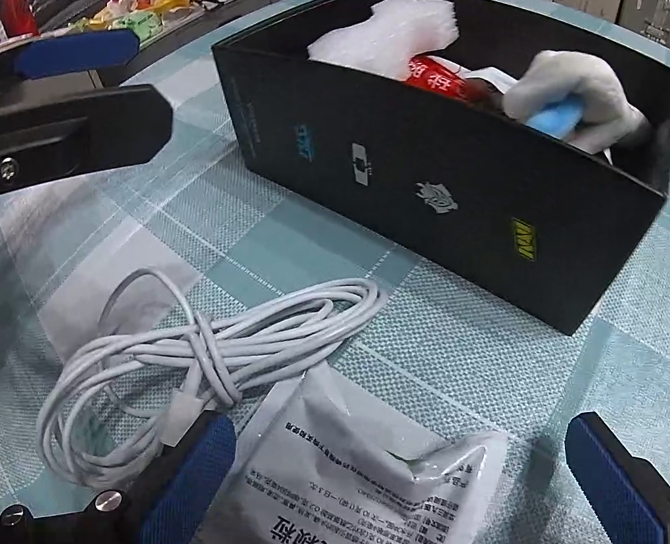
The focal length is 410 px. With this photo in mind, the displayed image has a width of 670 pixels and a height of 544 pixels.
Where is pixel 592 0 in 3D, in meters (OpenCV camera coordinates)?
(1.072, -1.274, 1.225)

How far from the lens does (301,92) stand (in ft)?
0.45

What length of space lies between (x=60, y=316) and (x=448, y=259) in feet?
0.64

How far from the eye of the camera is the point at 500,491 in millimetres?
108

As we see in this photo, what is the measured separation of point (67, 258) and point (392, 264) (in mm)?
186

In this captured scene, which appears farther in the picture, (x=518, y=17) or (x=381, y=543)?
(x=518, y=17)

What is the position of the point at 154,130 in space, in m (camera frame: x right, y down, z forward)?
(-0.040, -0.030, 0.077)

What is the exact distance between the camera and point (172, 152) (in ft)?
0.79

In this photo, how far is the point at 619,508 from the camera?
0.06 metres

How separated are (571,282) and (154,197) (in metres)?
0.21

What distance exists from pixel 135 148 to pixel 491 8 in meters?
0.20

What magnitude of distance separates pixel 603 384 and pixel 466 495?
7.3 cm

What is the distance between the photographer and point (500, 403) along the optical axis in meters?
0.12

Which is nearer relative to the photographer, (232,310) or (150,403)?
(150,403)

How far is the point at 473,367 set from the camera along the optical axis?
13.5 centimetres

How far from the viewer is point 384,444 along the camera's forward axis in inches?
4.81

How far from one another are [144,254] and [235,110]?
83 millimetres

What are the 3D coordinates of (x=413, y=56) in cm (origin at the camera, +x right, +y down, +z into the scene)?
(3.3, -10.3, 16.9)

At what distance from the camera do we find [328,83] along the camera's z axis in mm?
127

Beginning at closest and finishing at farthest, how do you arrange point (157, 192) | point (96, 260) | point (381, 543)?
point (381, 543)
point (96, 260)
point (157, 192)

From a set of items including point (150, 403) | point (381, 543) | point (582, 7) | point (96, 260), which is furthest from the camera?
point (582, 7)

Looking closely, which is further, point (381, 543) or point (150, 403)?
point (150, 403)

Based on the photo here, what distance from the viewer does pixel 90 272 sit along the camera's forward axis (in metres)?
0.19
